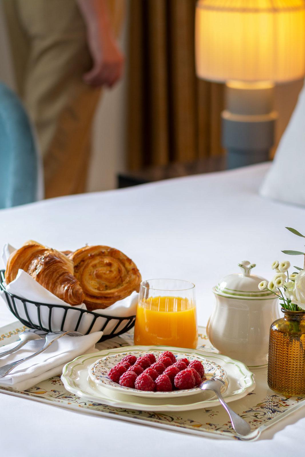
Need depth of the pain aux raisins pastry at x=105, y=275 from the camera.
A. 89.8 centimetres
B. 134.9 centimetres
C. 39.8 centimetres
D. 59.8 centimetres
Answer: B.
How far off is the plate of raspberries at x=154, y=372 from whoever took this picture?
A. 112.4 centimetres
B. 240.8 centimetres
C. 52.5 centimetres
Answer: A.
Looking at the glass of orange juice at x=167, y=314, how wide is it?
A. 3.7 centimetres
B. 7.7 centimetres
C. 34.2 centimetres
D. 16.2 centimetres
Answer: B.
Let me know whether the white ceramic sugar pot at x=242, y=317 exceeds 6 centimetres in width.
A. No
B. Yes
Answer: B.
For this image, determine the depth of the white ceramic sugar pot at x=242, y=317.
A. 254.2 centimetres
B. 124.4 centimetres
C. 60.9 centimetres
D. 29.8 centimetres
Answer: B.
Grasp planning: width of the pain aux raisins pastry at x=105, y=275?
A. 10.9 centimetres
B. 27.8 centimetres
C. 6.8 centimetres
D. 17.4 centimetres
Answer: A.
